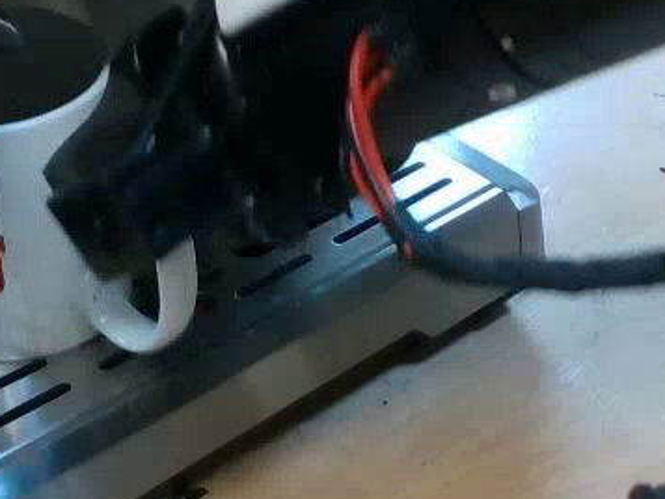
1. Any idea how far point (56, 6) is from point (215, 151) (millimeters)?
215 mm
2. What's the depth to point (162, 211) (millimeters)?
215 mm
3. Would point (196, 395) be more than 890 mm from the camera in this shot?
no
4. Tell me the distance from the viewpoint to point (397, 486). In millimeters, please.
421 mm
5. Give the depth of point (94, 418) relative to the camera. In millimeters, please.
368 mm
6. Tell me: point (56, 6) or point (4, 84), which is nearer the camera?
point (4, 84)
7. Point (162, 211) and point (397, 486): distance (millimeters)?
234 mm
